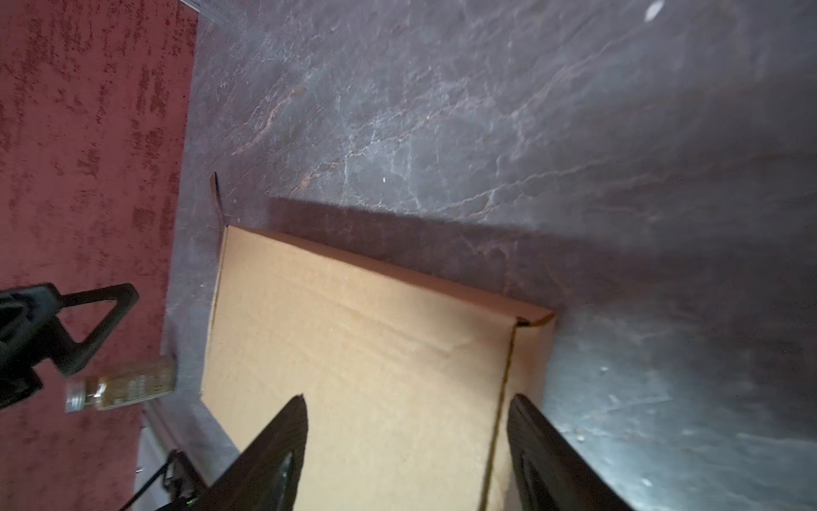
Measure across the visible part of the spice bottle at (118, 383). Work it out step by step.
True size: about 5.3 cm
Endpoints: (115, 368), (124, 405)
Size in pixels = sqrt((124 - 115)^2 + (405 - 368)^2) = 38 px
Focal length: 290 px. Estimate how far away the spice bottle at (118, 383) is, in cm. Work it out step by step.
Distance from the camera = focal length * true size / size in pixels = 290 * 5.3 / 38 = 40.4 cm
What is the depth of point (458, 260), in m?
0.186
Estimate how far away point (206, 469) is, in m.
0.385
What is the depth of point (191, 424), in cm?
42.4
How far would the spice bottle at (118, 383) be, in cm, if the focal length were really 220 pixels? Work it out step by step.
Distance from the camera = focal length * true size / size in pixels = 220 * 5.3 / 38 = 30.7 cm
